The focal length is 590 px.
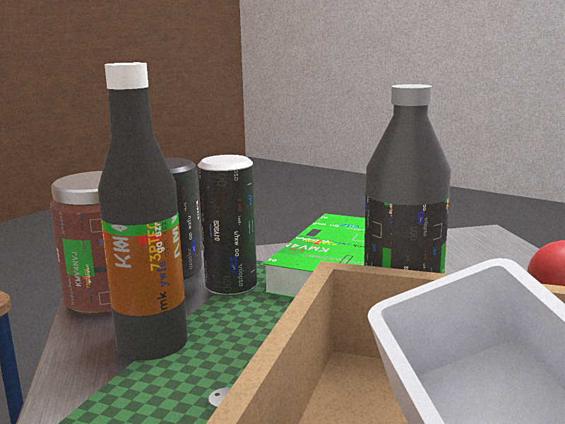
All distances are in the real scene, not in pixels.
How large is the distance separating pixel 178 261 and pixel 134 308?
0.050 m

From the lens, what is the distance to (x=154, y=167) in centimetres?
44.6

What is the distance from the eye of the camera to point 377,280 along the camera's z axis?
0.450 metres

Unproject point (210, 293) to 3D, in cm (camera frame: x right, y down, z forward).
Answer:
(-7.3, 8.3, 60.1)

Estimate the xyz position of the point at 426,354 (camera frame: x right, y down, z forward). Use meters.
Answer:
(0.089, 0.087, 0.364)

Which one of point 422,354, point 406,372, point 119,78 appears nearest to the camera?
point 406,372

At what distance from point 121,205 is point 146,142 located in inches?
2.01

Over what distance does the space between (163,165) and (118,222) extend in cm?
5.6

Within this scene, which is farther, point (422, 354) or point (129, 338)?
point (129, 338)

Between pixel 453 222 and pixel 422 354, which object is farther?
pixel 453 222

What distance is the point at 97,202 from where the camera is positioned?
0.526 m

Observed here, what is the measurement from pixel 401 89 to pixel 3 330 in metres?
0.923

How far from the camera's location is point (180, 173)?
60.1 cm

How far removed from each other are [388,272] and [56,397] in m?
0.263

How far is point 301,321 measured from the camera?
382mm

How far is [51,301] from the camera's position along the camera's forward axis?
2.121 meters

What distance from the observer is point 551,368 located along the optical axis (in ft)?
1.079

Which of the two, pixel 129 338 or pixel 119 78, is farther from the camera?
pixel 129 338

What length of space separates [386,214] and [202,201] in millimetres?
195

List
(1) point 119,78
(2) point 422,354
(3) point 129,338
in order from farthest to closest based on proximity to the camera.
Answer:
(3) point 129,338, (1) point 119,78, (2) point 422,354

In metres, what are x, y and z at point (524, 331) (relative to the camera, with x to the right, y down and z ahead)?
(0.143, 0.070, 0.350)

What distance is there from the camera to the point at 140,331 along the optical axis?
1.546 ft

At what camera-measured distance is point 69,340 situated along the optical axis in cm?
51.6
